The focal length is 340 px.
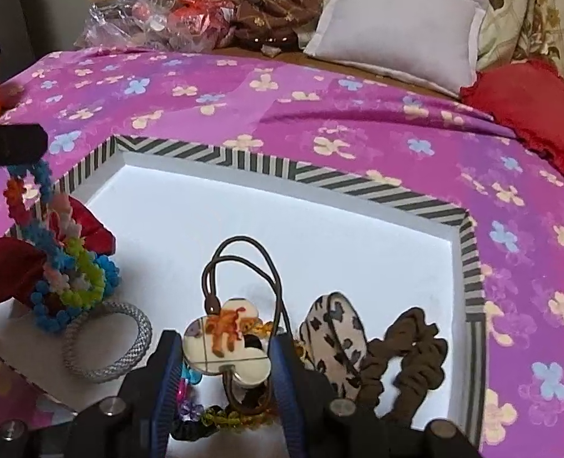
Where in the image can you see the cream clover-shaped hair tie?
(227,336)

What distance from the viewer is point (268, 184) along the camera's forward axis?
0.286 meters

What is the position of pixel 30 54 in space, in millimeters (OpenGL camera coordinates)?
(-1029, 796, -1023)

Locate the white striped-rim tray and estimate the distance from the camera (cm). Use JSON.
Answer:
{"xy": [293, 178], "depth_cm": 27.6}

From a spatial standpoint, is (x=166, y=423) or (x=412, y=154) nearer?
(x=166, y=423)

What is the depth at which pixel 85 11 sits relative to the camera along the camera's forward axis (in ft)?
3.602

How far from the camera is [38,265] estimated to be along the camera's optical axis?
191 mm

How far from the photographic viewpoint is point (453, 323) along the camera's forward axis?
8.21 inches

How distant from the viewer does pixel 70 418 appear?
0.469 feet

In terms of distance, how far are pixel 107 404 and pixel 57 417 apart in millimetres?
130

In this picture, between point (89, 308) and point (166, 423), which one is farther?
point (89, 308)

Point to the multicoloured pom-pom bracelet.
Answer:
[60, 258]

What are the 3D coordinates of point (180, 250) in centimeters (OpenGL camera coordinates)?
(-7.4, -1.6, -24.0)

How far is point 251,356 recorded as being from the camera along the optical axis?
0.118 meters

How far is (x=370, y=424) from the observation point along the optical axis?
69 millimetres

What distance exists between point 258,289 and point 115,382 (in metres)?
0.109

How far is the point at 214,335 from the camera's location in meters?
0.121

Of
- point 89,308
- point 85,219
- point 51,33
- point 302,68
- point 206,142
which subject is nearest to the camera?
point 89,308

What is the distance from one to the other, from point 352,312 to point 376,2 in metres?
0.829

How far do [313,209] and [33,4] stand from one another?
1871mm
